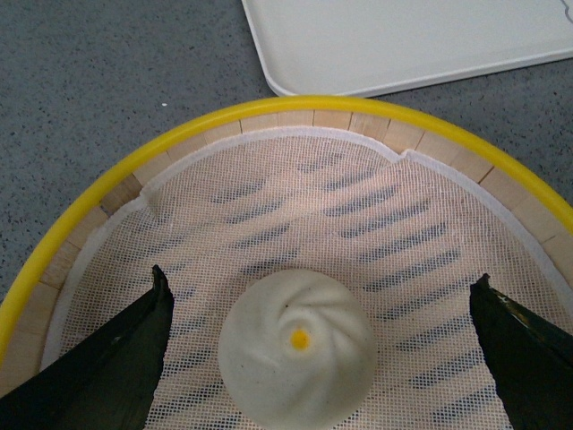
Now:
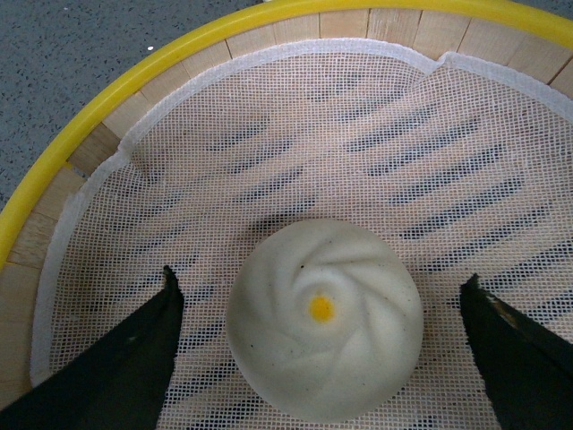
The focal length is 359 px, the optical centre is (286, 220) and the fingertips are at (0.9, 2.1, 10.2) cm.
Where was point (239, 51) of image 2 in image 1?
[248, 128]
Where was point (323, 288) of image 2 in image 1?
[302, 324]
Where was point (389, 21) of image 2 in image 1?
[366, 122]
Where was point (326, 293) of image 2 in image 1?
[304, 328]
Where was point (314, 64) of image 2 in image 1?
[306, 143]
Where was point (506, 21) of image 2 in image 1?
[448, 136]
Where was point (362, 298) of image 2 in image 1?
[331, 334]
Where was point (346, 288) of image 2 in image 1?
[320, 324]
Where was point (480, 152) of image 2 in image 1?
[429, 227]
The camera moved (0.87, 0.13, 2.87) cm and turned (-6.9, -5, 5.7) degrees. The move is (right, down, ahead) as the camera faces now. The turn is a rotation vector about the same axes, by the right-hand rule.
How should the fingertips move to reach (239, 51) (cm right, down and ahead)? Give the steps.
Same point in image 1: (248, 128)
Lens distortion: small
With the camera's turn undone = (248, 128) rotated by (6.9, 5, -5.7) degrees = (267, 84)
Disparity in y = 84 - 51 = 33 px
Pixels from centre = 84 - 220 = -136 px
Depth = (focal length · move down - pixels from centre · move ahead) / disparity = (359 · 0.13 - (-136) · 2.87) / 33 = (46.67 - (-390.32)) / 33 = 436.99 / 33 = 13.2 cm
Right of the camera = (x - centre x) · depth / focal length = (239 - 286) · 13.2 / 359 = -1.7 cm
Down from the camera = (y - centre y) · depth / focal length = (51 - 220) · 13.2 / 359 = -6.2 cm
Offset = (right, down, depth) - fingertips = (-1.7, -6.2, 13.2) - (0.9, 2.1, 10.2) = (-2.6, -8.3, 3.0) cm
Would closing now pinch that exact spot? no
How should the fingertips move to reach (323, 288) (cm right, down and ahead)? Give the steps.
Same point in image 1: (302, 324)
Lens distortion: small
With the camera's turn undone = (302, 324) rotated by (6.9, 5, -5.7) degrees = (341, 276)
Disparity in x = 341 - 323 = 18 px
Pixels from centre = 341 - 286 = 55 px
Depth = (focal length · move right - pixels from centre · move ahead) / disparity = (359 · 0.87 - 55 · 2.87) / 18 = (312.33 - 157.85) / 18 = 154.48 / 18 = 8.6 cm
Right of the camera = (x - centre x) · depth / focal length = (323 - 286) · 8.6 / 359 = 0.9 cm
Down from the camera = (y - centre y) · depth / focal length = (288 - 220) · 8.6 / 359 = 1.6 cm
Offset = (right, down, depth) - fingertips = (0.9, 1.6, 8.6) - (0.9, 2.1, 10.2) = (0.0, -0.5, -1.6) cm
Would closing now pinch that exact spot? maybe
